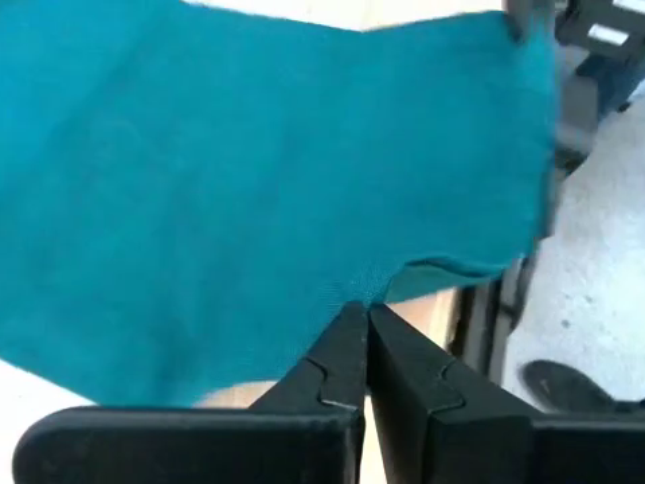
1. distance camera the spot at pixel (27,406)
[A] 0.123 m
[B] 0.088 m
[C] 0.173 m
C
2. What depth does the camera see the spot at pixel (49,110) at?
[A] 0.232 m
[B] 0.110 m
A
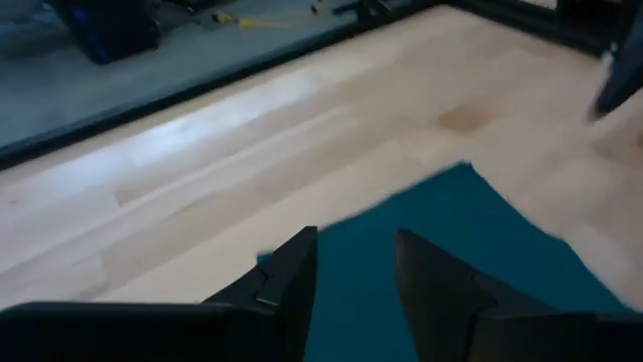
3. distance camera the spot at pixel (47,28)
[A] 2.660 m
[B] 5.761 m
A
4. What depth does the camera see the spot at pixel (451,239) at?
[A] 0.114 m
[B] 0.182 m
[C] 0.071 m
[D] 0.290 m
D
